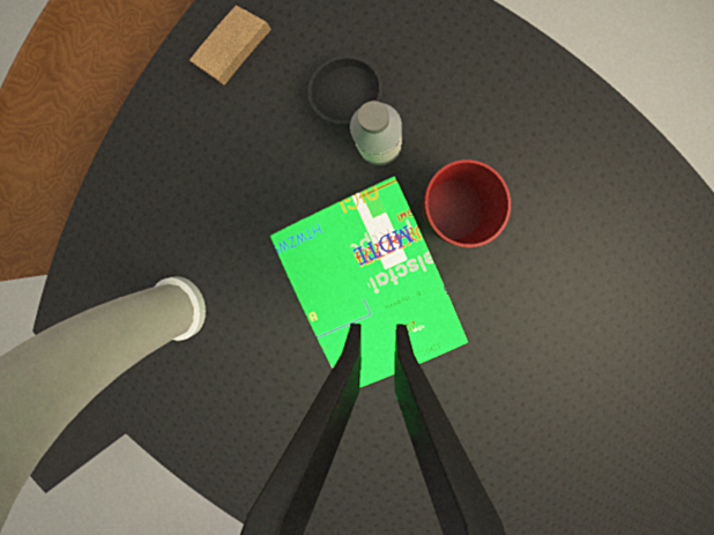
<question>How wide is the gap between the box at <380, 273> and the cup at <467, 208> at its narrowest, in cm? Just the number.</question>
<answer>2.0</answer>
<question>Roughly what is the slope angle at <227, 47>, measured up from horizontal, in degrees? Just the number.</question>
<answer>0</answer>
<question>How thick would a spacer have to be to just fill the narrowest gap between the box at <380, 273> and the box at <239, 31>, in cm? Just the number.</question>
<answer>26.9</answer>
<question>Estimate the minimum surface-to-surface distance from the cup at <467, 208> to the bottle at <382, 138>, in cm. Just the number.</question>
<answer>5.4</answer>
